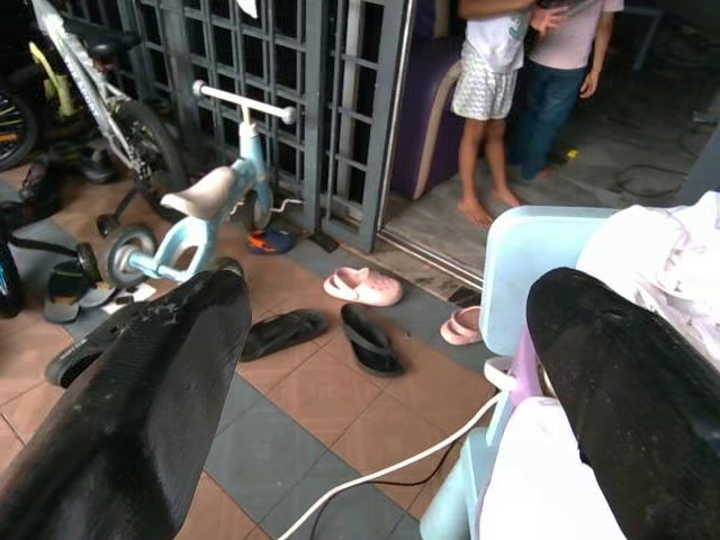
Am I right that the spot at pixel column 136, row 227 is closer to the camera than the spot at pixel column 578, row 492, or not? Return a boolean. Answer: False
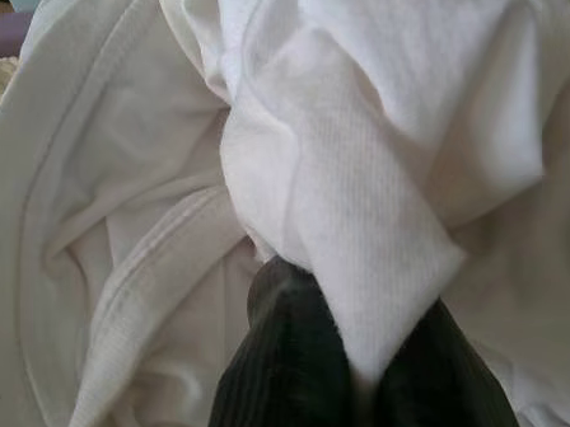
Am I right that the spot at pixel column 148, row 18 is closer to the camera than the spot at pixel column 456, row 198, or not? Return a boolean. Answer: False
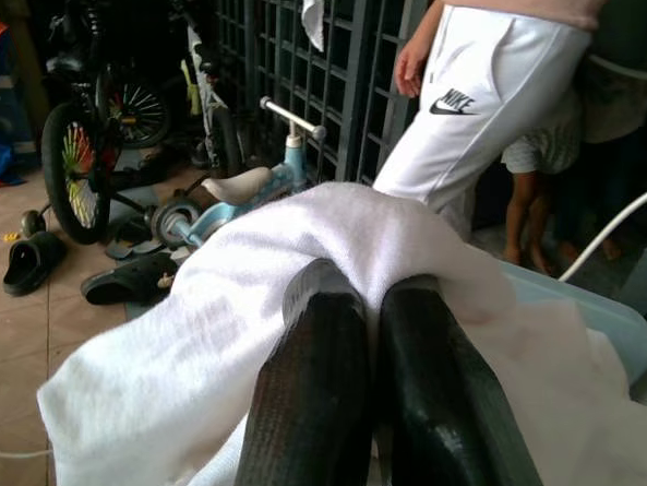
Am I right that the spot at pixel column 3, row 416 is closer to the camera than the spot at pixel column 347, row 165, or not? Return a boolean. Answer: True
